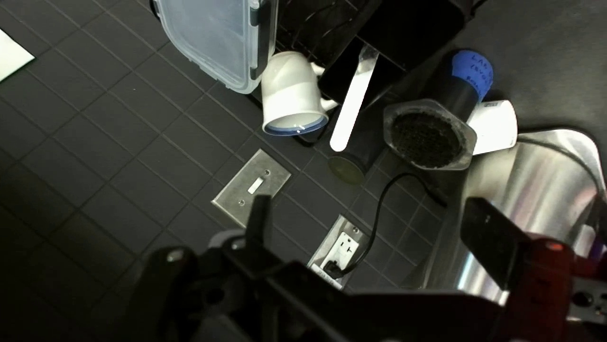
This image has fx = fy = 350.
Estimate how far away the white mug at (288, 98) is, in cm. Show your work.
Real span ≈ 11.6 cm
Edges: (277, 53), (298, 134)
Span in the image = √((298 - 277)² + (134 - 53)²) = 84 px
Distance from the camera = focal length · real span / span in the image = 350 · 11.6 / 84 = 48.3 cm
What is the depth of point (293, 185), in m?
0.54
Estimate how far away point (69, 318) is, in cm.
41.2
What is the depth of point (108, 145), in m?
0.48
